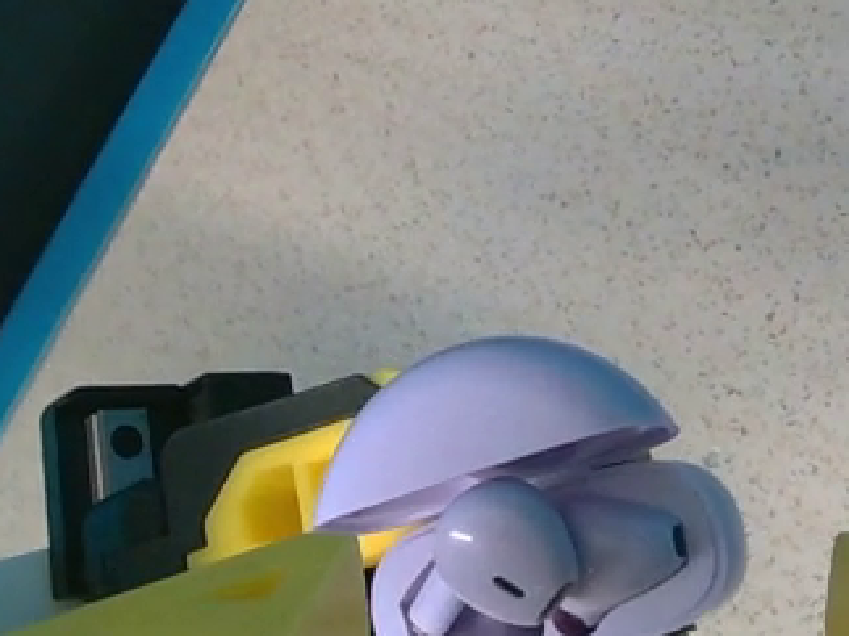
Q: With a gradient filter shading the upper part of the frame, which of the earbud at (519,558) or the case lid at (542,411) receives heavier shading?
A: The case lid.
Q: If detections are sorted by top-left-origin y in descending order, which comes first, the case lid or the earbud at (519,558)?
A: The earbud.
